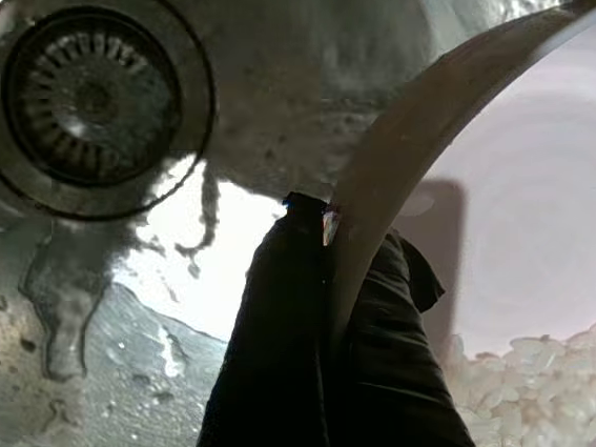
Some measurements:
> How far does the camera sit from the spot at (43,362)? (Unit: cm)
about 35.3 cm
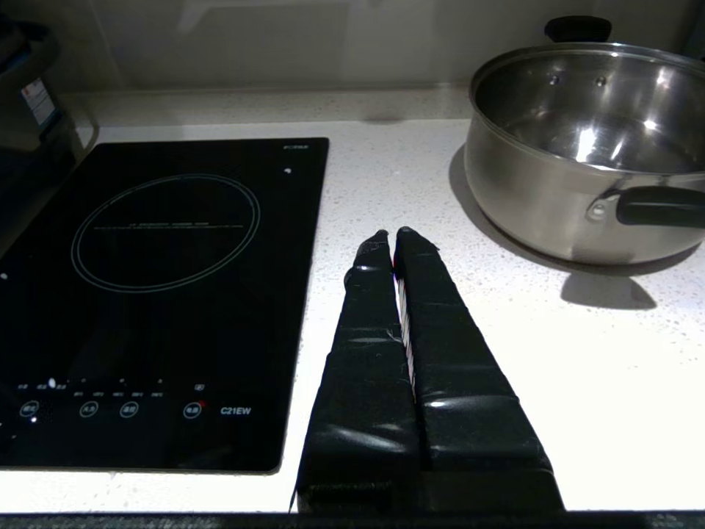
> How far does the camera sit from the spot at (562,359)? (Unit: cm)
about 35.8 cm
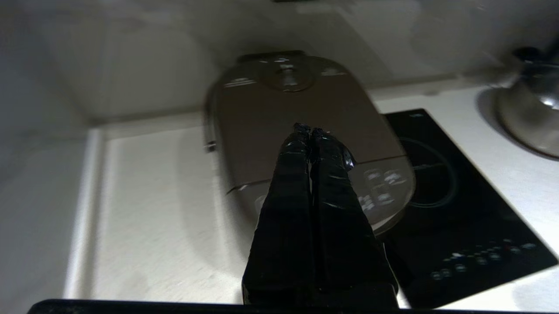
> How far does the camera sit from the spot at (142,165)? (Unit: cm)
about 57.6 cm
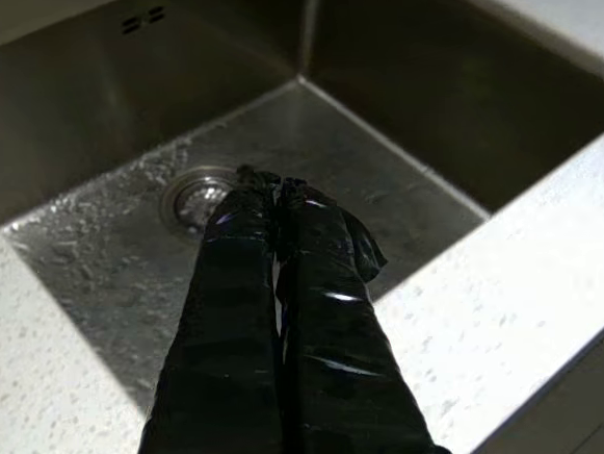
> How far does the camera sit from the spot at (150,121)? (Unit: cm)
about 76.3 cm
